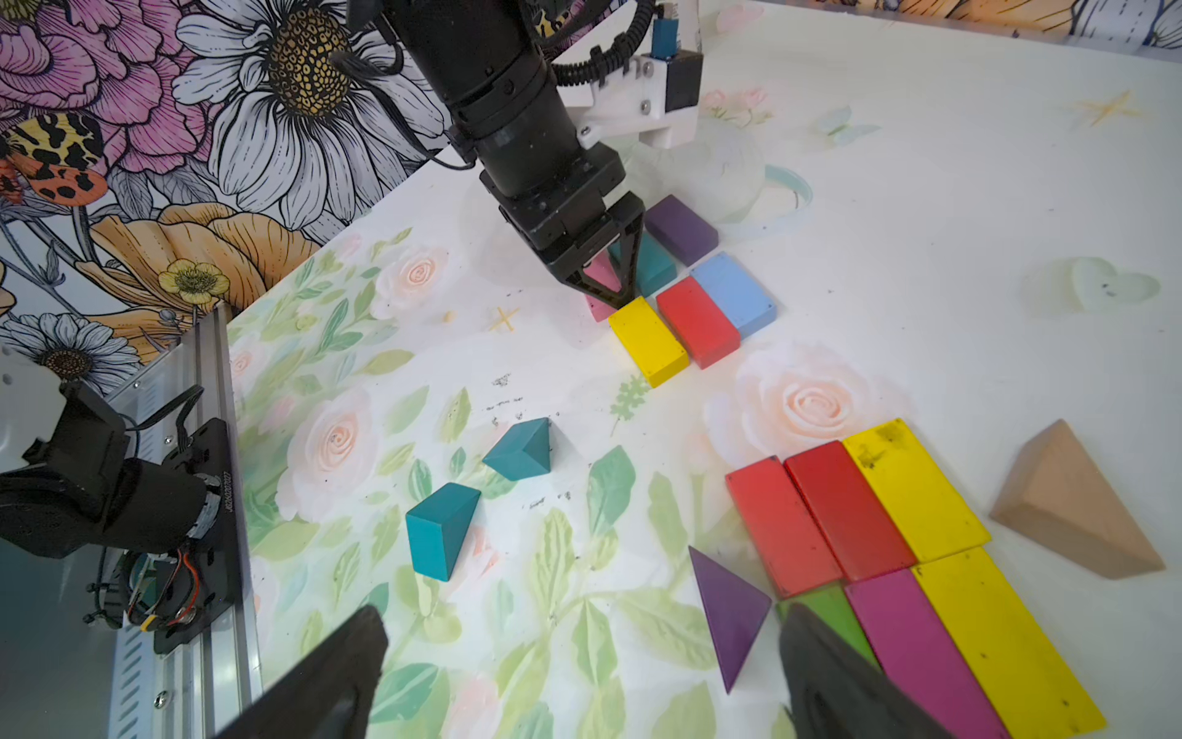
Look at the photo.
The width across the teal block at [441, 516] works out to 1.5in.
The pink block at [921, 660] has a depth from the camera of 6.6in.
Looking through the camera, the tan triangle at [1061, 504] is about 6.5in away.
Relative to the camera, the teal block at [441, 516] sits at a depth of 10.3in.
